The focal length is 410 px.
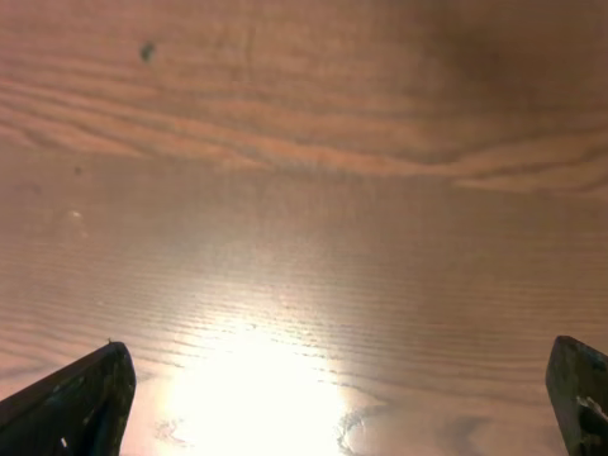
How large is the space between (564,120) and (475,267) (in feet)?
0.43

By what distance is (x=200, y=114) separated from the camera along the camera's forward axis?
33.3 centimetres

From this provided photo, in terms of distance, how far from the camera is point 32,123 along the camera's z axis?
350mm

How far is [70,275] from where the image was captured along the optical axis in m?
0.35

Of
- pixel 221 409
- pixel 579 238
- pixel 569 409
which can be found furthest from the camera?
pixel 221 409

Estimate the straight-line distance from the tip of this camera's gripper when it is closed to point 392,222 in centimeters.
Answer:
23.5

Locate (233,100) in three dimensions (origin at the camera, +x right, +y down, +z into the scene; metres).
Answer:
(-0.055, -0.101, 0.329)

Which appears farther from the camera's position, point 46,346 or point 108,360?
point 46,346

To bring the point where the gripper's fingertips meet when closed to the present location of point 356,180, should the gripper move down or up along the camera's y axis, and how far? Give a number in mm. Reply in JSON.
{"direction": "up", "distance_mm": 72}

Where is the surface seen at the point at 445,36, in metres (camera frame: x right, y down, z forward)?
(0.109, -0.148, 0.307)

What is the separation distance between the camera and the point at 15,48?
13.76 inches

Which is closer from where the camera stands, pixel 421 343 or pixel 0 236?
pixel 421 343

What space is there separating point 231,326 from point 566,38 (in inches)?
13.52

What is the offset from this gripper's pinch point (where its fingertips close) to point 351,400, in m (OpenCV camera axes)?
(0.032, 0.104, 0.232)

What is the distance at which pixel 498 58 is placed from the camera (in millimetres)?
302

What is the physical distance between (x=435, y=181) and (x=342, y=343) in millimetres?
147

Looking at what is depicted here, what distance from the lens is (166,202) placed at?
1.112 ft

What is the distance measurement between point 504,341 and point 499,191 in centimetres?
11.7

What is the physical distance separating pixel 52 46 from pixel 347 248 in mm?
290

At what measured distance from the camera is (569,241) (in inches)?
11.85

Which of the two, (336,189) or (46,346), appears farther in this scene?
(46,346)

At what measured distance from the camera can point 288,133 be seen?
0.33 m

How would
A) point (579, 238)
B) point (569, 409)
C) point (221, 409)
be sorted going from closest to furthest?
point (569, 409) < point (579, 238) < point (221, 409)

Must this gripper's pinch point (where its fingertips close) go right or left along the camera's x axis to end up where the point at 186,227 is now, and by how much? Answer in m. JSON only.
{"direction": "left", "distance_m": 0.100}

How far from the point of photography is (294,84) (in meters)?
0.32

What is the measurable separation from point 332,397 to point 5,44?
0.39 metres

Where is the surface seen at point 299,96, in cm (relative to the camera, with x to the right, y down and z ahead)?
(-0.3, -10.3, 32.3)
